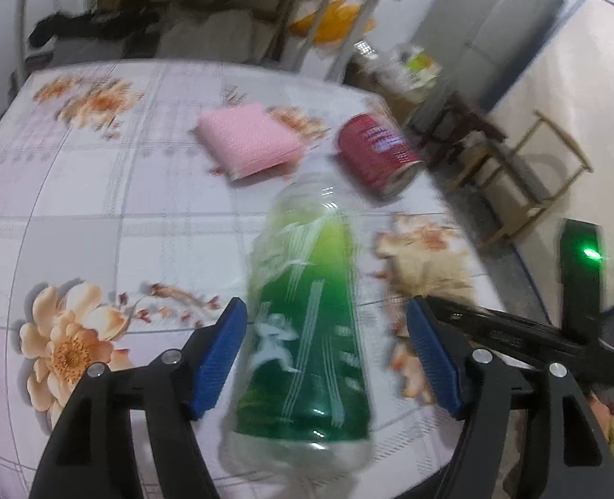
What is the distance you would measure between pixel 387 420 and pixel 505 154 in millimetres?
1314

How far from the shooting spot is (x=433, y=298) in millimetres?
221

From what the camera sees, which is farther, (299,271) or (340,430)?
(299,271)

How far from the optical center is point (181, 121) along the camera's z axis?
28.5cm

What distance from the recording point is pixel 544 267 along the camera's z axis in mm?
1134

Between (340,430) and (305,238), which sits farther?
(305,238)

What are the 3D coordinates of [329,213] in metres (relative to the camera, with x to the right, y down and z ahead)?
(0.014, -0.022, 0.173)

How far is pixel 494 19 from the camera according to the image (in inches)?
37.77

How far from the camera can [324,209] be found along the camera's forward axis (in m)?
0.173

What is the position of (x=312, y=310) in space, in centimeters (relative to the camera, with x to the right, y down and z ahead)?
(0.2, 2.9, 13.5)

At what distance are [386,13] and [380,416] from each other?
2.263 m

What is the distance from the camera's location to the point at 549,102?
103.3 cm

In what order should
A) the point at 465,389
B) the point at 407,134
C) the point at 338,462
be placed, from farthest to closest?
the point at 407,134
the point at 338,462
the point at 465,389

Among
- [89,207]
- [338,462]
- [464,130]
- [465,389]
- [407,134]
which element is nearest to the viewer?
[465,389]

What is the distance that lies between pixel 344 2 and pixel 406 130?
0.971m

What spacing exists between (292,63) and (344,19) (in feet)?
1.444

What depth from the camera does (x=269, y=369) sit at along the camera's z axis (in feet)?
0.384

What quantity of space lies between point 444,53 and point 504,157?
0.943 m

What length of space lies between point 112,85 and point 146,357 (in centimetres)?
38.5

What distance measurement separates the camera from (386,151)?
0.278 metres

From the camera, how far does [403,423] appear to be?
0.172 metres

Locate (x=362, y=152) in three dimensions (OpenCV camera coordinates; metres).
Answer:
(0.060, -0.106, 0.293)

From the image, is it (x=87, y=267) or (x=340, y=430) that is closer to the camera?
(x=340, y=430)
